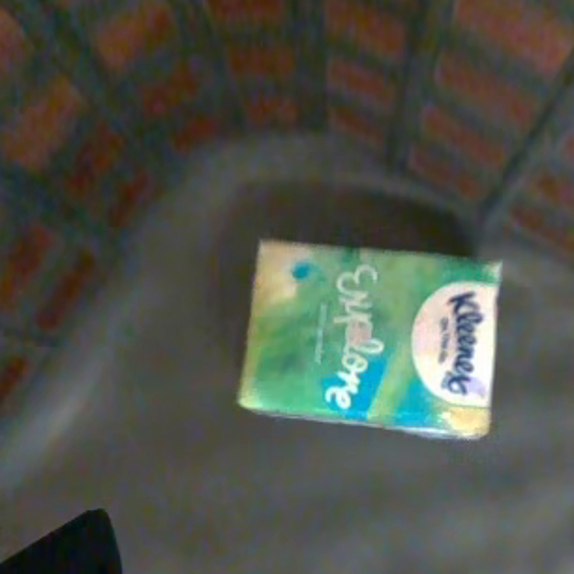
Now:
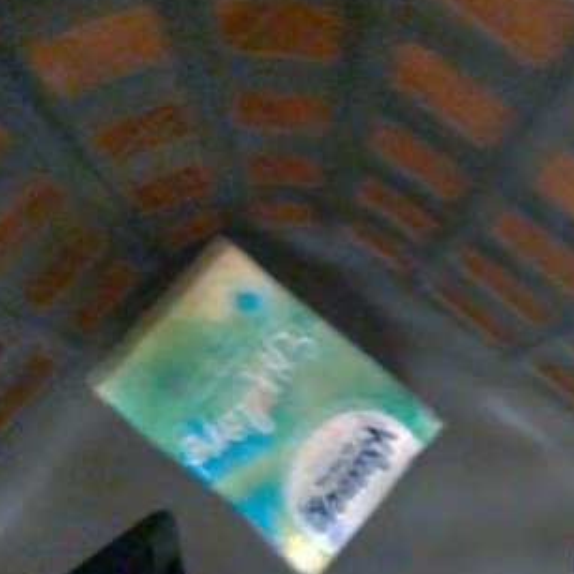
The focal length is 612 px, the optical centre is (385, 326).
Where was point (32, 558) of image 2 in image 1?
[124, 413]
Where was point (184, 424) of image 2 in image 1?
moved
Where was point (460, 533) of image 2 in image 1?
hidden
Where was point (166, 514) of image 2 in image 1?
on the gripper
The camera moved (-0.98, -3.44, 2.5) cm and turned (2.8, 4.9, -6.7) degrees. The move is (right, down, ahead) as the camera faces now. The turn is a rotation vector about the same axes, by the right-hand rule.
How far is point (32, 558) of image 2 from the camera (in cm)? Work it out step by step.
In image 1: (124, 413)
Lens distortion: small
Corrected for the turn = (124, 413) rotated by (-2.8, -4.9, 6.7) degrees = (47, 412)
Disparity in y = 412 - 558 = -146 px
Pixels from centre = 412 - 326 = 86 px
Depth = (focal length * move down - pixels from centre * move ahead) / disparity = (612 * (-3.44) - 86 * 2.5) / (-146) = (-2105.28 - 215) / (-146) = -2320.28 / (-146) = 15.9 cm
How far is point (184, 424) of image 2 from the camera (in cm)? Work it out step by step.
In image 1: it moved, so can't triangulate
Depth ≈ 14.0 cm
